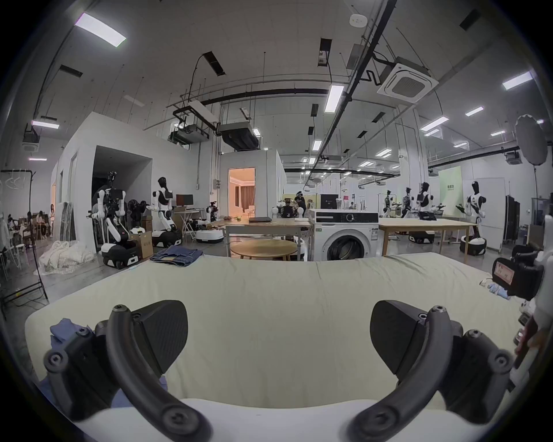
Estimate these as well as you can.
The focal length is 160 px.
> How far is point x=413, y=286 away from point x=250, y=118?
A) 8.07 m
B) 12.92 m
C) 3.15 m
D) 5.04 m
A
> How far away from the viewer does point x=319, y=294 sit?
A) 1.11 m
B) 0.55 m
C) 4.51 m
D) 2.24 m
B
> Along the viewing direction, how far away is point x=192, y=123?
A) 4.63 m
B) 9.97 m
A
